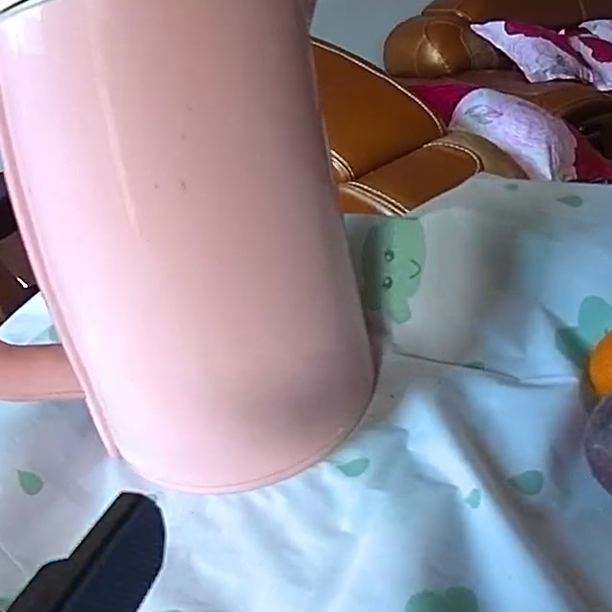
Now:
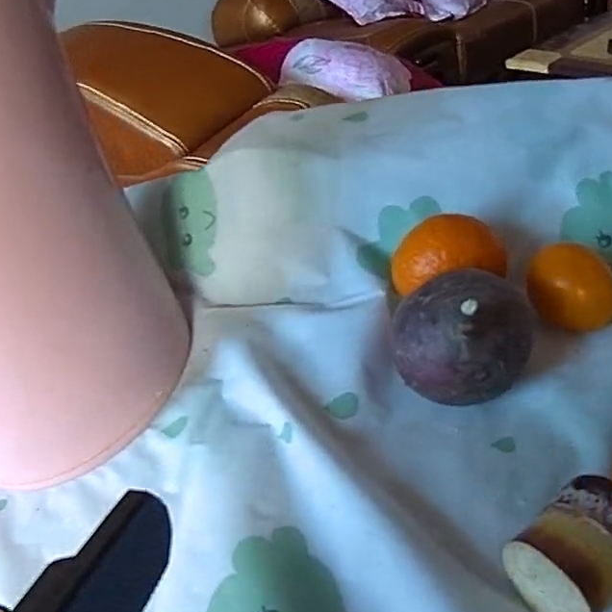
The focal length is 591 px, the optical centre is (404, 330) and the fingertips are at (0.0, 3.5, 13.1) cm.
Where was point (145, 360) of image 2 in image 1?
[336, 393]
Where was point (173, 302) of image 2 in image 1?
[366, 341]
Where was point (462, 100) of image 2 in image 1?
out of view
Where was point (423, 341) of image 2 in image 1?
out of view
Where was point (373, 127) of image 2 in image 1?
[587, 215]
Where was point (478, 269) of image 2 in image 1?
out of view
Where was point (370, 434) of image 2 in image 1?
[551, 515]
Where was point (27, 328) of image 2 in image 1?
[236, 340]
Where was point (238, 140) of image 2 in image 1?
[454, 197]
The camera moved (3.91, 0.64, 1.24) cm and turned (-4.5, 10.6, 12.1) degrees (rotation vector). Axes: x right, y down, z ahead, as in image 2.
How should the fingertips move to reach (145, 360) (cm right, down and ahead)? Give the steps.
In image 1: (336, 393)
Lens distortion: too large to triangulate
Depth: about 23.4 cm
Right of the camera: about -11.0 cm
Down from the camera: about 1.3 cm
From the fingertips = (right, down, depth) - fingertips = (-11.0, 1.3, 23.4) - (0.0, 3.5, 13.1) = (-11.0, -2.2, 10.3) cm
Is that point where the fingertips would close? no
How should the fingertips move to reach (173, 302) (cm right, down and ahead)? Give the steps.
In image 1: (366, 341)
Lens distortion: too large to triangulate
Depth: about 26.9 cm
Right of the camera: about -11.1 cm
Down from the camera: about -1.3 cm
From the fingertips = (right, down, depth) - fingertips = (-11.1, -1.3, 26.9) - (0.0, 3.5, 13.1) = (-11.1, -4.8, 13.8) cm
Is that point where the fingertips would close? no
